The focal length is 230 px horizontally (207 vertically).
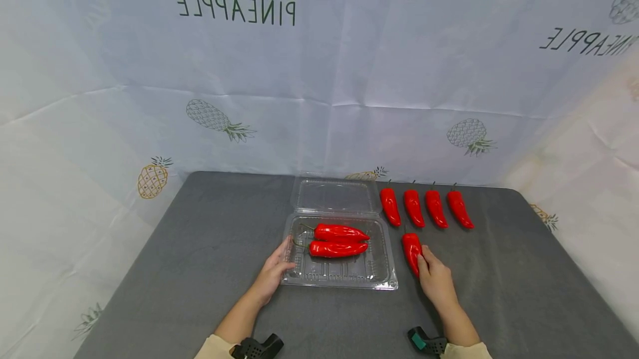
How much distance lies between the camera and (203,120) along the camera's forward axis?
53.6 centimetres

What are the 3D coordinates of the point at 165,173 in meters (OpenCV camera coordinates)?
(-0.439, -0.017, 0.650)

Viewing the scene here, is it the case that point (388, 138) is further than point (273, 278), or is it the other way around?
point (388, 138)

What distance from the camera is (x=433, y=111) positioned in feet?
1.707

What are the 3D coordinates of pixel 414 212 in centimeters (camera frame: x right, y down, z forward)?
(24.2, 9.5, 59.1)

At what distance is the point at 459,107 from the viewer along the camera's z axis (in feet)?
1.673

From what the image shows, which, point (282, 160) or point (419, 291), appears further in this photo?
point (282, 160)

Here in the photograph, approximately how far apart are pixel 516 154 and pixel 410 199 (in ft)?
1.021

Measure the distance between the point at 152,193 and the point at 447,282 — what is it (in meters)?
0.762

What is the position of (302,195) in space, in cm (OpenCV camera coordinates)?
(-4.7, 5.1, 62.5)

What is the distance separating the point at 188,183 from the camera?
2.131 feet

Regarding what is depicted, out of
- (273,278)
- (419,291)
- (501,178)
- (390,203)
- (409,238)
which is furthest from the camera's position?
(501,178)

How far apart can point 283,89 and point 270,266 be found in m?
0.387

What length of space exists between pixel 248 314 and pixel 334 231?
235 mm

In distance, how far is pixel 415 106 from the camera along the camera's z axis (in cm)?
50.6

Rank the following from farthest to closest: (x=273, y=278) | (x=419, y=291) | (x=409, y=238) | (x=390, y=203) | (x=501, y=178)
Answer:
(x=501, y=178), (x=390, y=203), (x=409, y=238), (x=419, y=291), (x=273, y=278)

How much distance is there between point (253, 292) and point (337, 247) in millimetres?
190

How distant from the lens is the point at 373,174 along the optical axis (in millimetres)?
684

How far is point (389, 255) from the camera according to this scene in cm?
47.1

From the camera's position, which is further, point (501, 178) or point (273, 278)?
point (501, 178)

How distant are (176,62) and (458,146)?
0.670 meters

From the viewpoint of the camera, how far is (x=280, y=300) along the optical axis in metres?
0.448

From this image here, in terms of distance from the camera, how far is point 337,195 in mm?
674
